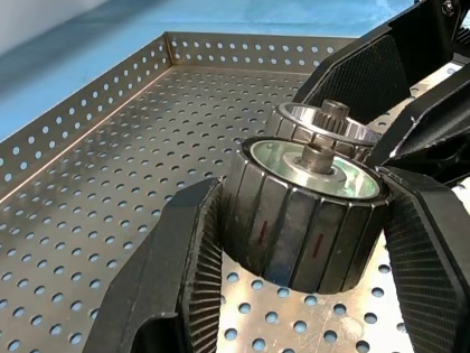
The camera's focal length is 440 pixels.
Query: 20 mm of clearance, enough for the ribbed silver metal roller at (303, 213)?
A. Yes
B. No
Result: B.
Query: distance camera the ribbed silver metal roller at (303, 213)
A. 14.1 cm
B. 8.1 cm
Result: B.
